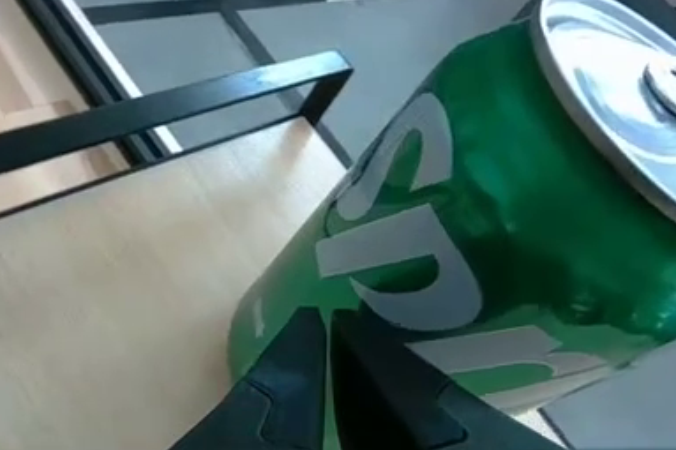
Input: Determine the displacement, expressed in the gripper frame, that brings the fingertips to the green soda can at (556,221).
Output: right by 30 mm, up by 28 mm, back by 15 mm
